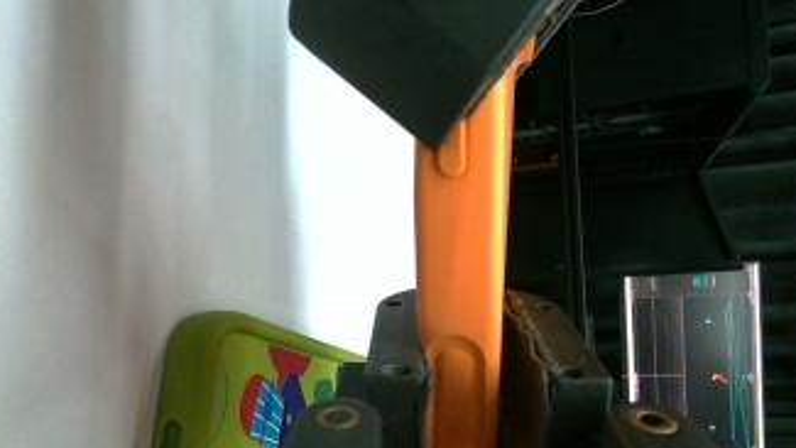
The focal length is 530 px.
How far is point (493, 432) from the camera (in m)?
0.084
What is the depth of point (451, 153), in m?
0.088
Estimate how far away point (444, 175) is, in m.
0.088
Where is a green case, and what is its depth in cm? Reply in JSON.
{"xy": [248, 373], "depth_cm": 15.6}
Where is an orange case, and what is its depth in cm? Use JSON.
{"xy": [459, 170], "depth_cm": 8.8}
